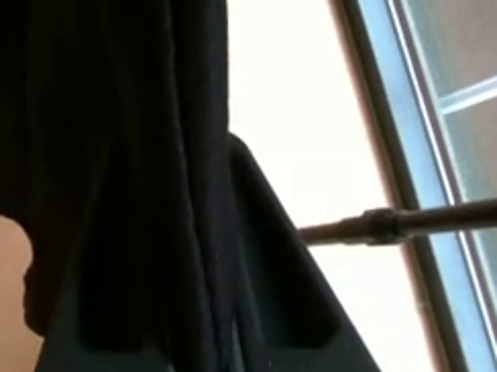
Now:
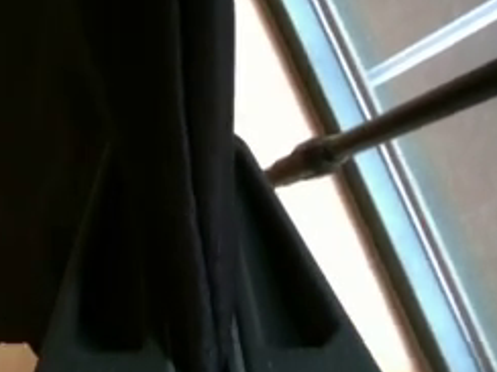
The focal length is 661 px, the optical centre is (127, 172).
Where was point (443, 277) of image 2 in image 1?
[492, 333]
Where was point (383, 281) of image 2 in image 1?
[430, 327]
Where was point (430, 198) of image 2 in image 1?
[491, 251]
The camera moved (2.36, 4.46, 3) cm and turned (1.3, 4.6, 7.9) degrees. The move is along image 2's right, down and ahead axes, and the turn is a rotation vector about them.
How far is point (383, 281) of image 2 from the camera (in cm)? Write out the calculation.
Match in image 1: (430, 327)
Lens distortion: small
Corrected for the turn = (430, 327) rotated by (-1.3, -4.6, -7.9) degrees = (388, 299)
Shift in y = 299 - 281 = 18 px
Pixels from centre = 299 - 172 = 127 px
Depth = (focal length · move down - pixels from centre · move ahead) / shift = (661 · 4.46 - 127 · 3) / 18 = (2948.06 - 381) / 18 = 2567.06 / 18 = 142.6 cm
